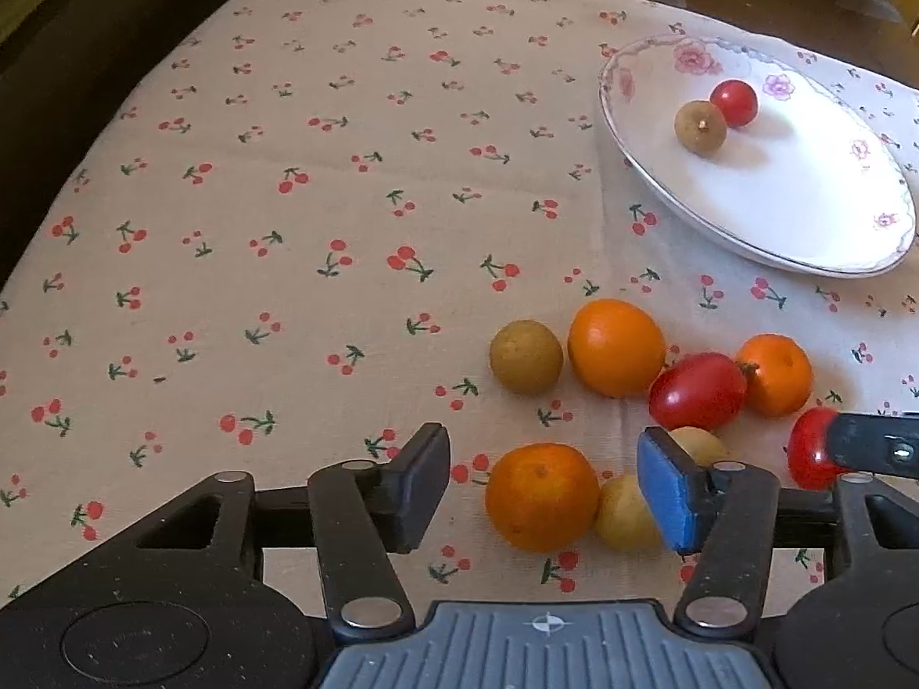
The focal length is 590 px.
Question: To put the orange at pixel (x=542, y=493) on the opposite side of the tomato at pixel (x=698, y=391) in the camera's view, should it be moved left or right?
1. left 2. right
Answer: 2.

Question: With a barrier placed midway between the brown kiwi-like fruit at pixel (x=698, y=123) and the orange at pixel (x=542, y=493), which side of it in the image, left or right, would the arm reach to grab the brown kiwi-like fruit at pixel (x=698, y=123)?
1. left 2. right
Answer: 2.

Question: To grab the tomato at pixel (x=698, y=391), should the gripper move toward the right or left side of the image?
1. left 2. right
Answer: 2.

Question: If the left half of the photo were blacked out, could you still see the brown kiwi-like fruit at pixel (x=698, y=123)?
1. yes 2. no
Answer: 1.

